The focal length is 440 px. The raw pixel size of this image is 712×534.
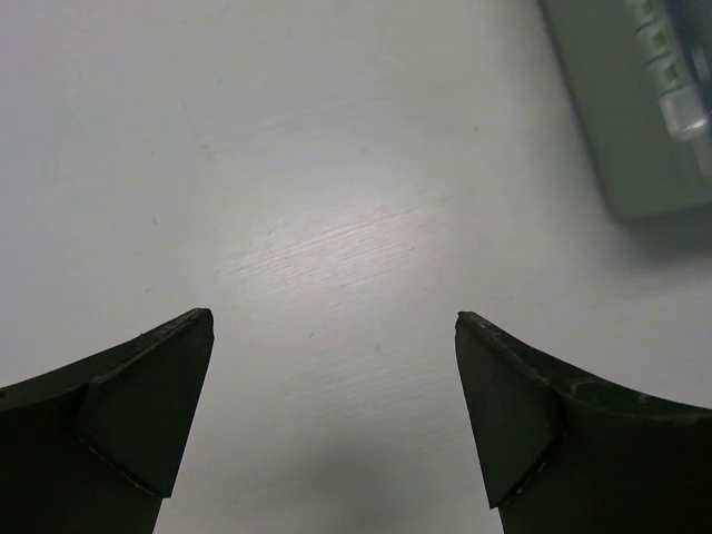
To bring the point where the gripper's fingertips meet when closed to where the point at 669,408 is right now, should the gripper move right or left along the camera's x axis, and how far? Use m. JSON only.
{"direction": "right", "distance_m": 0.056}

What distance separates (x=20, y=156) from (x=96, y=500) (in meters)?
0.345

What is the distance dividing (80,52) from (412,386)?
0.365 meters

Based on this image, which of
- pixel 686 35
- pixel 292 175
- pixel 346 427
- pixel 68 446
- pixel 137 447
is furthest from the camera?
pixel 292 175

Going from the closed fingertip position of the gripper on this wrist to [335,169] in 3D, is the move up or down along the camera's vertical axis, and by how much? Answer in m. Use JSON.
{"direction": "up", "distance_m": 0.094}

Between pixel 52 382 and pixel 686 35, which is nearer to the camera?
pixel 52 382

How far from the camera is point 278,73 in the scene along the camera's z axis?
343 mm

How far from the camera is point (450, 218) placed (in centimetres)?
33.0

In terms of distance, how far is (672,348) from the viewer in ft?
1.048

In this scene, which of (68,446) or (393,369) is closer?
(68,446)

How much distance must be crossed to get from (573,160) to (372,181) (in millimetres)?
159

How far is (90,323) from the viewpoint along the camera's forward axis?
1.029 feet

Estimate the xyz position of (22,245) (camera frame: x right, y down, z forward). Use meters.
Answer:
(-0.241, -0.019, 0.321)

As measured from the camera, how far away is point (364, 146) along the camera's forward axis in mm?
336

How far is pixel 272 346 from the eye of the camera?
0.314 meters

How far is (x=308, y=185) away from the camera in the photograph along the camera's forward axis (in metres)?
0.331

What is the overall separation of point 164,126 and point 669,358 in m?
0.419

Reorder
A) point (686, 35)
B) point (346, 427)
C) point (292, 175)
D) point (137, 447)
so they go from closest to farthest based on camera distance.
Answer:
point (137, 447)
point (686, 35)
point (346, 427)
point (292, 175)

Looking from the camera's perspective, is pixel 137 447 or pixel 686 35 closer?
pixel 137 447

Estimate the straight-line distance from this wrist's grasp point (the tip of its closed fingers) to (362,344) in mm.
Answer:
171

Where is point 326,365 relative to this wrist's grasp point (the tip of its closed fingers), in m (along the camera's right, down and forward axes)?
(-0.010, 0.051, 0.164)

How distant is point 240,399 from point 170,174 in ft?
0.579

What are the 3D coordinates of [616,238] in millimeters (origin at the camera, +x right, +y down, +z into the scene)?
(205, -25, 330)

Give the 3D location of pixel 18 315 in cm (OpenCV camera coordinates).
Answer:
(-23.9, 3.2, 31.4)

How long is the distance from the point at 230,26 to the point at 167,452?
34.2 centimetres

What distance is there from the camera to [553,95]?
345 millimetres

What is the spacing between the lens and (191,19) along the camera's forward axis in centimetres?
34.9
